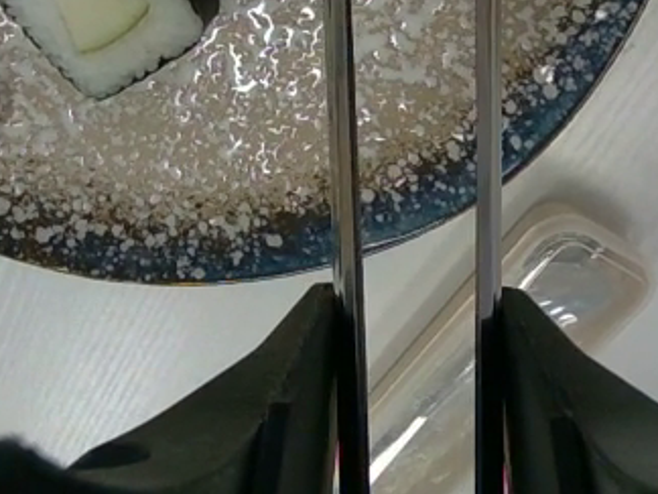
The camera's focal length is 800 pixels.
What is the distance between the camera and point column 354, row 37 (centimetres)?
Approximately 22.4 cm.
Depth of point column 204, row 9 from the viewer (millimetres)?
Somewhere near 206 mm.
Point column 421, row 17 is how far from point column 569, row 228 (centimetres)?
Straight line: 8.3 cm.
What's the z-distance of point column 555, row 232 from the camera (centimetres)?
24.9 cm.
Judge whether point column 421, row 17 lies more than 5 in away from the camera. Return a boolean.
True
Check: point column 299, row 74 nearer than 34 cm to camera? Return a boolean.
True
